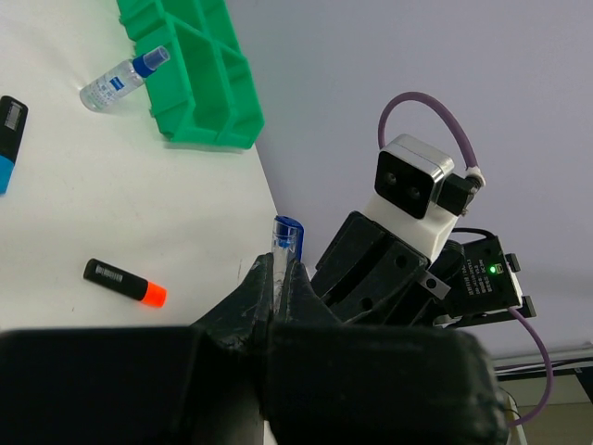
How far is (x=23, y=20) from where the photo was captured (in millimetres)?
410

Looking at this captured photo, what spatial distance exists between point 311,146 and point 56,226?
0.587m

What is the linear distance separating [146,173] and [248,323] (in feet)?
1.601

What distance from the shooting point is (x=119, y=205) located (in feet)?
1.499

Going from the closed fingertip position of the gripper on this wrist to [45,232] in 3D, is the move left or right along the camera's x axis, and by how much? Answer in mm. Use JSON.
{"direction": "left", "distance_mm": 248}

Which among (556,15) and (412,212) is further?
(556,15)

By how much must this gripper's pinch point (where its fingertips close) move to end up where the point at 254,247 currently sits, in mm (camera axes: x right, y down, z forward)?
(-77, 27, 574)

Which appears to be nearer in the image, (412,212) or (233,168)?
(412,212)

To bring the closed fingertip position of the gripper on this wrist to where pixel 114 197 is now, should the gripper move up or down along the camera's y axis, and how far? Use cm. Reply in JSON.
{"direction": "up", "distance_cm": 5.2}

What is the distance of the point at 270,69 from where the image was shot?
86.7cm

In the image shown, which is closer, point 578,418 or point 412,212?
point 412,212

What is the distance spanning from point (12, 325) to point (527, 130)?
82.8 cm

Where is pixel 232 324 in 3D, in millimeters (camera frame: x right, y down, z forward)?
(-14, 22, 80)

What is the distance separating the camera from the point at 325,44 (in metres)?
0.810

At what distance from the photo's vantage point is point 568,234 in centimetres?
68.2

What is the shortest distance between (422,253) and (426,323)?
0.423ft

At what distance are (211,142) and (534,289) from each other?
2.242 ft

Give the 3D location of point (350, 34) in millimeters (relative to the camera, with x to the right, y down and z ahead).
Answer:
(118, -416, 786)

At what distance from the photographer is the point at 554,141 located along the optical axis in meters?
0.671

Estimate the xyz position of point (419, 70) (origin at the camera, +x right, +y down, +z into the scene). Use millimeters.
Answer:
(253, -319, 746)

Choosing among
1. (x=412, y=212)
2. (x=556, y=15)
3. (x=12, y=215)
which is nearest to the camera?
(x=412, y=212)

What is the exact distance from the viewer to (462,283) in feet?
0.901

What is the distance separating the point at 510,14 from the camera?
672mm

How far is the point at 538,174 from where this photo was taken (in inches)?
27.09

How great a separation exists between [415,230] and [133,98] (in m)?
0.477

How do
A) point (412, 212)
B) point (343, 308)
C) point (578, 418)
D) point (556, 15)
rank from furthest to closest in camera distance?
point (578, 418), point (556, 15), point (412, 212), point (343, 308)

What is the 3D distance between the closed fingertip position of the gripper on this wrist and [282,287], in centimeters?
4.2
